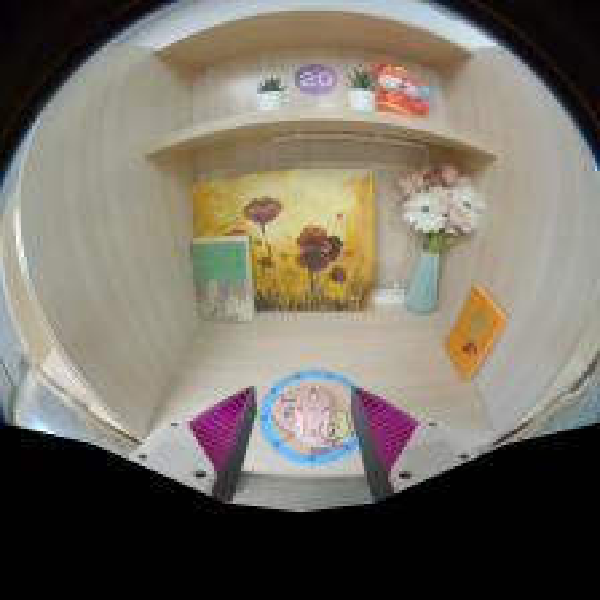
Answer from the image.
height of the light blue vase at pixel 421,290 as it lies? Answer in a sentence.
It's 19.6 centimeters tall.
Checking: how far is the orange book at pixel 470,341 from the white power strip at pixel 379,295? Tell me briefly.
Approximately 32.8 centimeters.
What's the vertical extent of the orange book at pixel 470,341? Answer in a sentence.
It's 18.6 centimeters tall.
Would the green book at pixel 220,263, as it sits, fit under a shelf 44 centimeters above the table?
Yes
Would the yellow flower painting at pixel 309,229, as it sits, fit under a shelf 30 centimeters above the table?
No
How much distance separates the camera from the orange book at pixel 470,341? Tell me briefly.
41.9 centimeters.
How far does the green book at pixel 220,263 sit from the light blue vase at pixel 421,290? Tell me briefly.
roughly 55.5 centimeters
